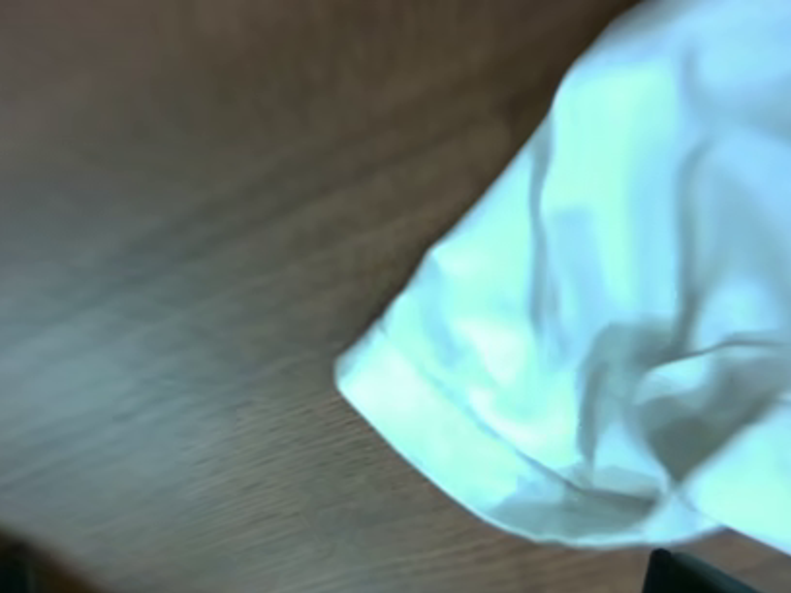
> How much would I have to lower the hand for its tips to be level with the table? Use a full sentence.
The fingertips are 10.0 centimetres off the table.
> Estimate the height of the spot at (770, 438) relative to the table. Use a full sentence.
Relative to the table, the height of the spot at (770, 438) is 2.4 centimetres.
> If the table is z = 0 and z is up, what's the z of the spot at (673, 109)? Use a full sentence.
The spot at (673, 109) is 1.9 centimetres above the table.
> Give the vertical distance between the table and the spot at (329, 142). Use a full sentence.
The spot at (329, 142) is 0.0 centimetres above the table.
